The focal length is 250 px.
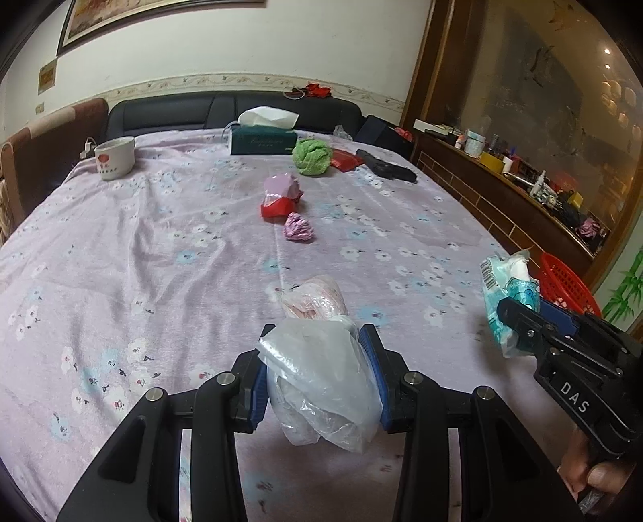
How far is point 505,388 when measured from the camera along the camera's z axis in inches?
6.43

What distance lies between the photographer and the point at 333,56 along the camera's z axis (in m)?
1.260

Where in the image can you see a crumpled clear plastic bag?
[322, 386]

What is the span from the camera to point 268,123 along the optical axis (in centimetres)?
47.5

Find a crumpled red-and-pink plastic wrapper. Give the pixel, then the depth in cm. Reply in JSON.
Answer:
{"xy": [281, 197], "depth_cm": 28.3}

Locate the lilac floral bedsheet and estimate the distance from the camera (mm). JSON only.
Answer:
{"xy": [141, 249], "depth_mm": 205}

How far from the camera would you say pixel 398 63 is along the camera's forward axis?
4.315ft

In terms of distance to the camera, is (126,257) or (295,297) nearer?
(295,297)

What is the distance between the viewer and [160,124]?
3.682ft

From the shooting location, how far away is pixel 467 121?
3.500ft

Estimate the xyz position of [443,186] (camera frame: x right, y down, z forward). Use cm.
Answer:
(57.9, -38.1, 101.9)

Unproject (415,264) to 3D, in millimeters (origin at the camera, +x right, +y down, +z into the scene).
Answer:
(115, -4, 282)

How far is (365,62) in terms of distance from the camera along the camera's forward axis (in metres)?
1.306

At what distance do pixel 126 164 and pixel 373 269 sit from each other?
0.459 metres

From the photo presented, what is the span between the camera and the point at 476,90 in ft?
3.115

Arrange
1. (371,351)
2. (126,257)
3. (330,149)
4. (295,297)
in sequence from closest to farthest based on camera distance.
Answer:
1. (371,351)
2. (295,297)
3. (126,257)
4. (330,149)

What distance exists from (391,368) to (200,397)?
0.223 feet

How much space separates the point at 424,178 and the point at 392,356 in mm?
611

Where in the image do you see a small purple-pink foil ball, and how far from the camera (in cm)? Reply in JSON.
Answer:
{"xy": [298, 228], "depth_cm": 25.7}

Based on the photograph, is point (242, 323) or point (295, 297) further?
point (242, 323)

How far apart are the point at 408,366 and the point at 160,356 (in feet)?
0.605
